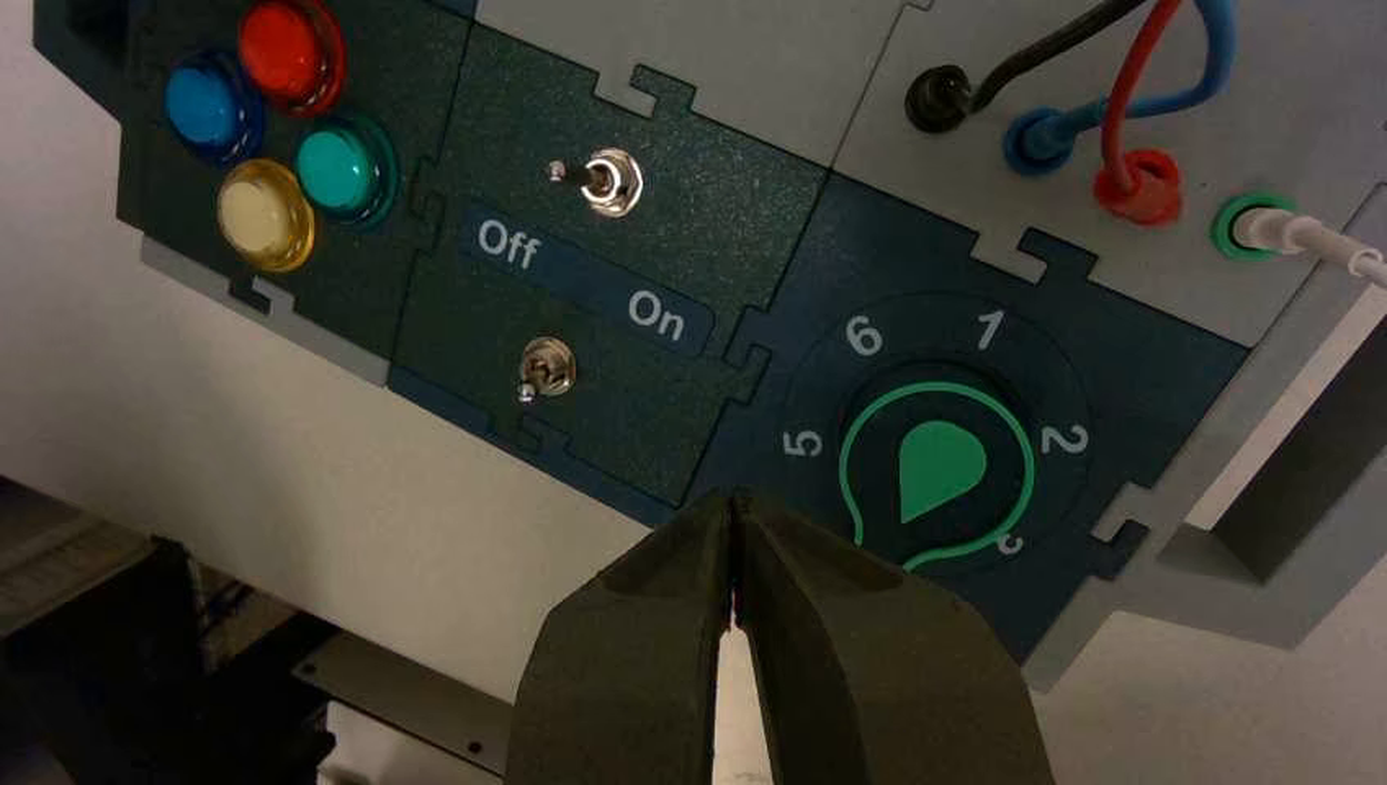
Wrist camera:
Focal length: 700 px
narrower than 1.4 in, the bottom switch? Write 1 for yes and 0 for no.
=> 1
